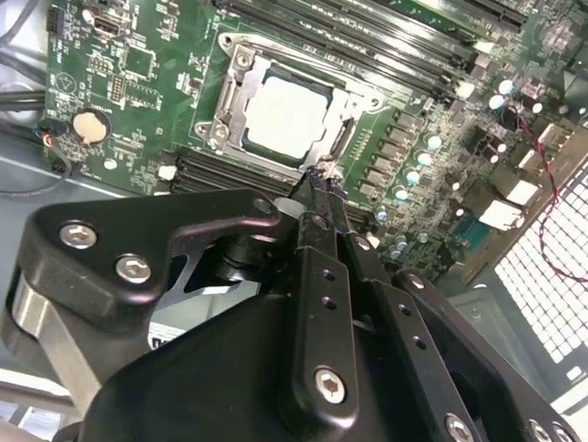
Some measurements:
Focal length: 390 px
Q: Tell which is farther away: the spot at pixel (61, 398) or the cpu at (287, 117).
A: the cpu at (287, 117)
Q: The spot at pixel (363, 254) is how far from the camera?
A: roughly 12 centimetres
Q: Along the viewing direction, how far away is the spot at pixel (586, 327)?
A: roughly 19 centimetres
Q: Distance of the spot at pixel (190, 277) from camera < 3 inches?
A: no
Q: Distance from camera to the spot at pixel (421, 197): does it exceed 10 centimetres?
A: yes
